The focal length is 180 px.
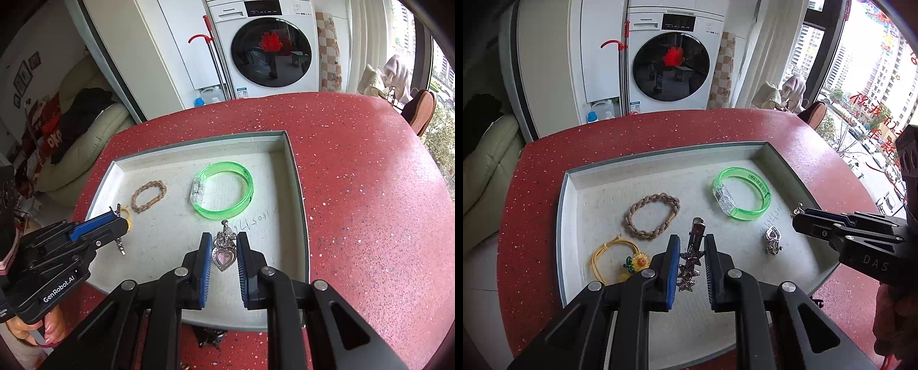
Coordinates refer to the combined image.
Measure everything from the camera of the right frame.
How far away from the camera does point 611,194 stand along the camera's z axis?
0.635 feet

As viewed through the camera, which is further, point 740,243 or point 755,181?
point 755,181

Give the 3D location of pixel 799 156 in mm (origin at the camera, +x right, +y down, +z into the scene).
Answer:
(222, -80, 312)

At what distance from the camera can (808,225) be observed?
5.23 inches

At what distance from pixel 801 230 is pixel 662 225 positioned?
0.136m

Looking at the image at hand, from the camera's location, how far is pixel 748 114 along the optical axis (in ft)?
1.260

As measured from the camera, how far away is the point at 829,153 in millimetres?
359

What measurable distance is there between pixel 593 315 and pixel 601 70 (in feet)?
3.787

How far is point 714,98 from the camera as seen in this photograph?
1.224 meters

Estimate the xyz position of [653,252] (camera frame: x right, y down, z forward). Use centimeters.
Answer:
(-3.8, 5.5, 16.1)

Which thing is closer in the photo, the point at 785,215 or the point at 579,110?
the point at 785,215

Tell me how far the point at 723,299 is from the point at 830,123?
529.8cm

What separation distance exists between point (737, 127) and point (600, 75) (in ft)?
3.158

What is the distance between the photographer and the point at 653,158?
203 millimetres

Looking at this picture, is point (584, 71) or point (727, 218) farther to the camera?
point (584, 71)

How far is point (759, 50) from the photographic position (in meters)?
0.789

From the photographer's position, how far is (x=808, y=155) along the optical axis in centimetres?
32.4
